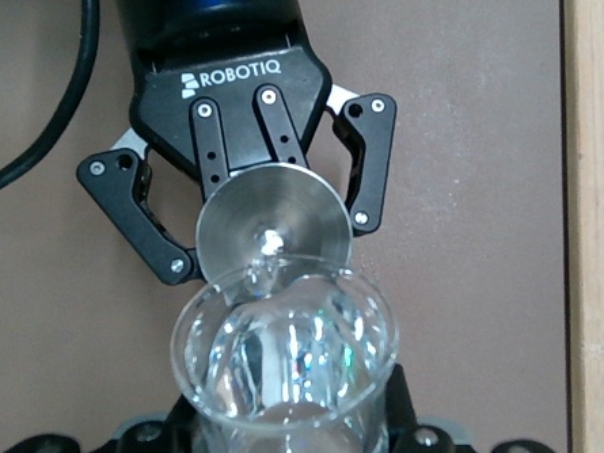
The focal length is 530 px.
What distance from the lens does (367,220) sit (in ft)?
0.662

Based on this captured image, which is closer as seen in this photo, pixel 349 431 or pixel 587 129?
pixel 349 431

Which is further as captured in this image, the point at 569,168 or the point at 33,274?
the point at 33,274

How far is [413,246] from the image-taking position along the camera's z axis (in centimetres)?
31.1

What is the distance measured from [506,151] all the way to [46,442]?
0.279 meters

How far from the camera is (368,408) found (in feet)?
0.423

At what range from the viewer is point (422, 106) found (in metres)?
0.314

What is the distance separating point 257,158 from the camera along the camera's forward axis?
200 millimetres

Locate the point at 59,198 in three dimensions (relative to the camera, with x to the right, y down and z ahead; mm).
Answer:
(-145, -17, 324)

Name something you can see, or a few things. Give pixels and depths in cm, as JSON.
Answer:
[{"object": "steel cup", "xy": [272, 232], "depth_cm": 17.8}]

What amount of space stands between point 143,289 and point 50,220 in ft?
0.229

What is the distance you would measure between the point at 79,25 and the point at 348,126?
0.214 meters

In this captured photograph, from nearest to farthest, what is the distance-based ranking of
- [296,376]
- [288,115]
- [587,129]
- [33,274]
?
[296,376]
[288,115]
[587,129]
[33,274]

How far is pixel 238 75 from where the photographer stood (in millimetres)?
202

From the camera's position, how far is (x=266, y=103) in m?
0.200

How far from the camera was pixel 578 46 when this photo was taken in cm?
29.4

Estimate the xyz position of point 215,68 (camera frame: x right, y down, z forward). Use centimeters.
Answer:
(-3.3, -6.1, 20.2)

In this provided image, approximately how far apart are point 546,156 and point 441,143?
6.5 cm
